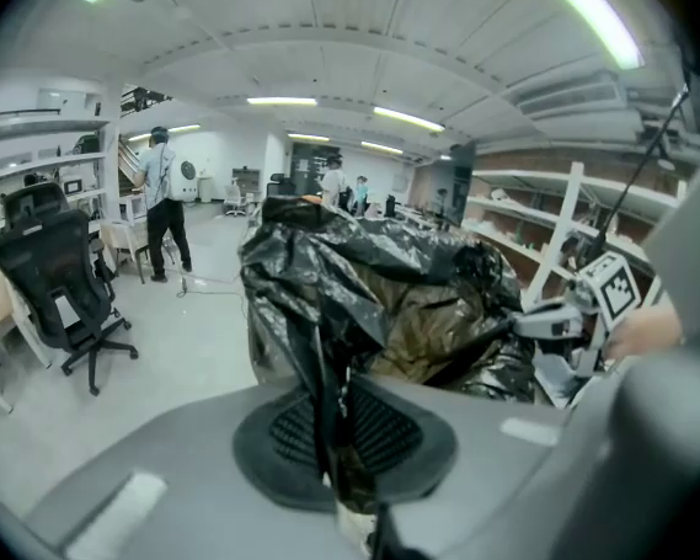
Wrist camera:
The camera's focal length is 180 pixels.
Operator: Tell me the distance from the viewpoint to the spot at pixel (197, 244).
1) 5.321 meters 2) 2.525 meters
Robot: 2
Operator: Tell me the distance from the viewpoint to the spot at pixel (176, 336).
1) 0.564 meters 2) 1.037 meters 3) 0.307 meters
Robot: 2
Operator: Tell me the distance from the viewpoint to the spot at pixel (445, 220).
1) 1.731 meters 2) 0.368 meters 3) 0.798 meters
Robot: 1
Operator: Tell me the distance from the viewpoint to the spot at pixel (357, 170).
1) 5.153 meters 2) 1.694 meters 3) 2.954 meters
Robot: 1
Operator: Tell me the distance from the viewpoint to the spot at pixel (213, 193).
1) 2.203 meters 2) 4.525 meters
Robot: 2
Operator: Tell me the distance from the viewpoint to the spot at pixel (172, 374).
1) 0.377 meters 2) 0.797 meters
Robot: 2
